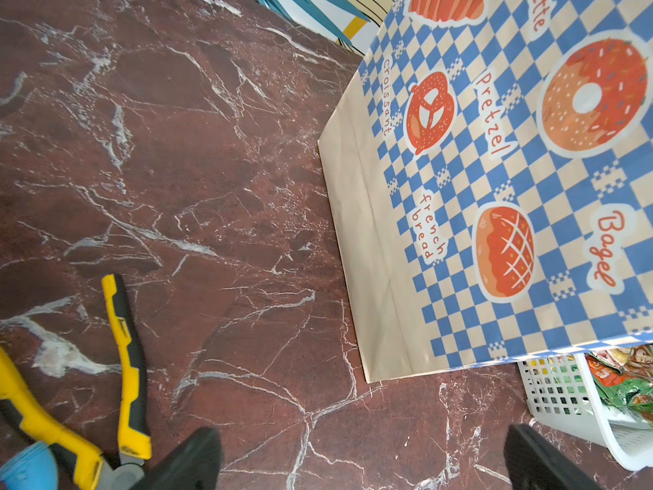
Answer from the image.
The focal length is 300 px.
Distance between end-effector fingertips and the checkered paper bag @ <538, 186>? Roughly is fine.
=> 0.15 m
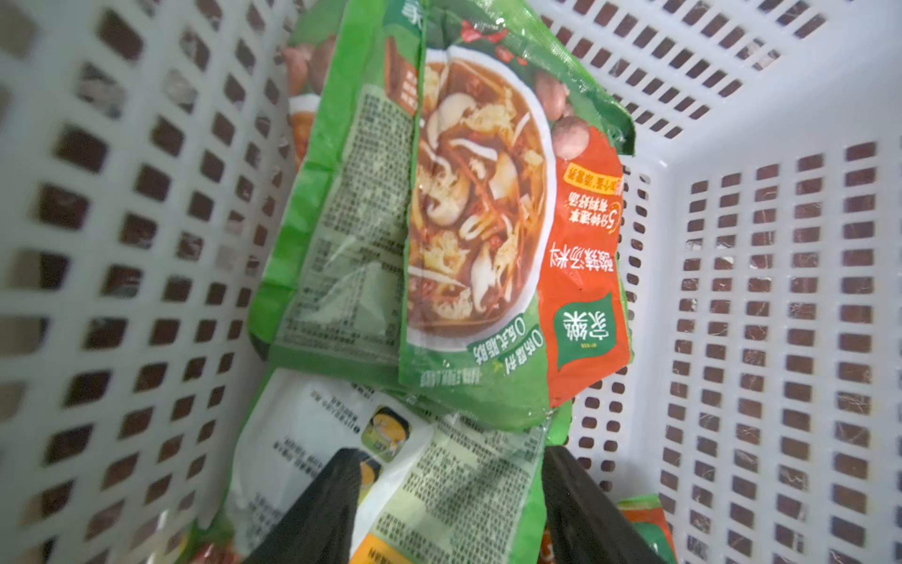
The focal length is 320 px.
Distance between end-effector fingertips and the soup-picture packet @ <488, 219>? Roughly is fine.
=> 0.08 m
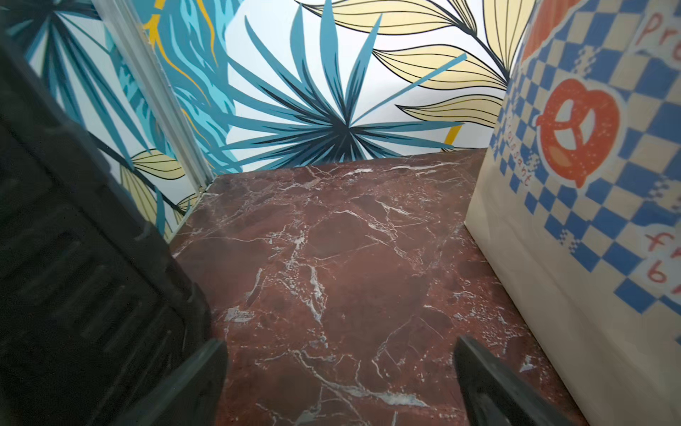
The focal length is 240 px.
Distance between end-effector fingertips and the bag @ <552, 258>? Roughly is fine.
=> 0.16 m
